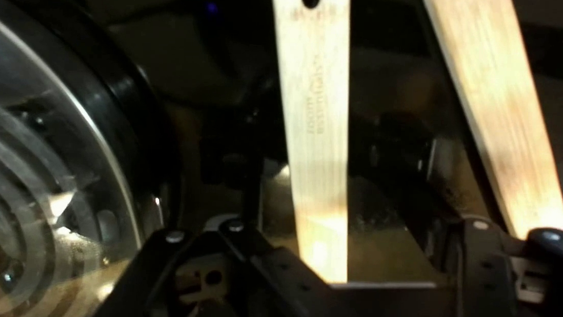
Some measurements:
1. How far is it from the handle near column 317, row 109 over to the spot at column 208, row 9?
roughly 5.4 centimetres
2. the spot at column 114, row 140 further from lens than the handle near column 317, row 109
no
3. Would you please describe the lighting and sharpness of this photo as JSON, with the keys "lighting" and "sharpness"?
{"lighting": "dim, with a few bright reflections", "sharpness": "somewhat soft and grainy"}
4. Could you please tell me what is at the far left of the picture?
A round, clear, ridged object with a dark rim
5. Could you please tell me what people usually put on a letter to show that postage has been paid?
A postage stamp
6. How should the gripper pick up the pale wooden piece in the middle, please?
Close the jaws gently on its two long edges and lift it slowly so it doesn't twist or slip.
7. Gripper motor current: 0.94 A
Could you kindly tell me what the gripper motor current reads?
0.94 A
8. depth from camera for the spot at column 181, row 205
roughly 16.4 centimetres
